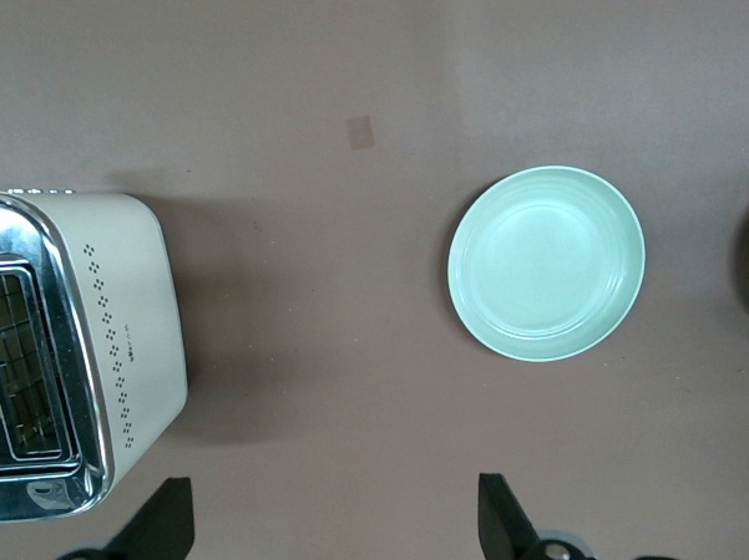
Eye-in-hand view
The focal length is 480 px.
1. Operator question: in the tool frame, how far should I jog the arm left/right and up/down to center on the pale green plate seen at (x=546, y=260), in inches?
It's 8 in right and 3 in up.
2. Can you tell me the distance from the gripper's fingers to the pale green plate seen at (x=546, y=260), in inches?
It's 16 in.
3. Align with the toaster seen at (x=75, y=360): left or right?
Left, that's it.
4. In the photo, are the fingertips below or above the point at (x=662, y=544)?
The fingertips appear above the point at (x=662, y=544) in the photo.
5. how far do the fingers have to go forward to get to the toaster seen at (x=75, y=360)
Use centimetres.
17 cm.
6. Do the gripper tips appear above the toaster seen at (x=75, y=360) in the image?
No.
